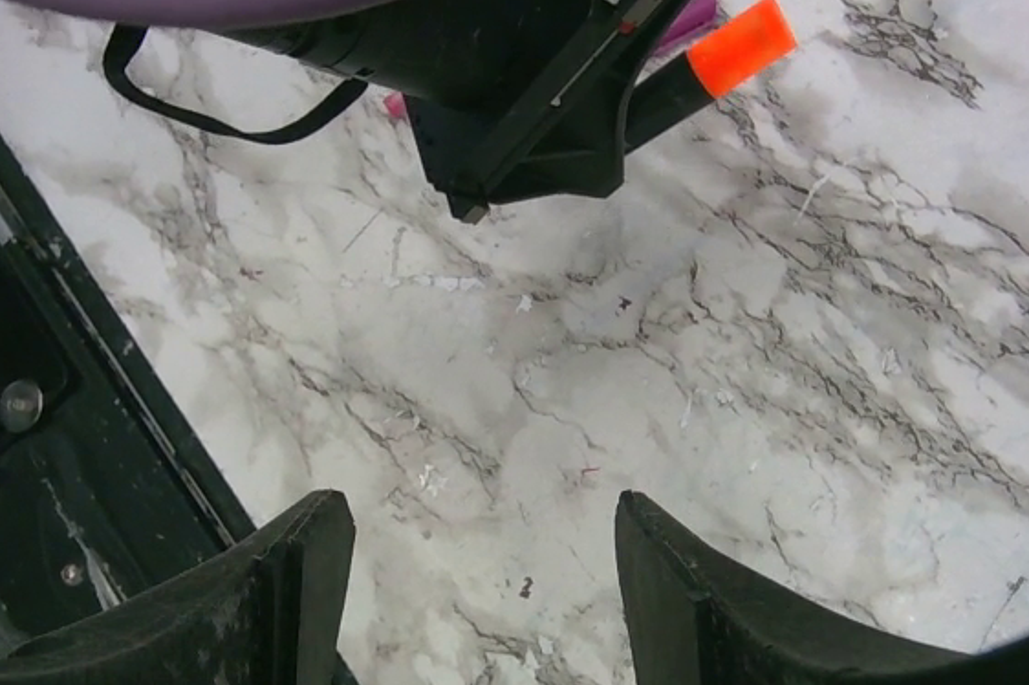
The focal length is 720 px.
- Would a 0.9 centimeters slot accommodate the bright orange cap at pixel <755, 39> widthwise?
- No
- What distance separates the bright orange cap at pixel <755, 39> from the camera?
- 24.7 centimeters
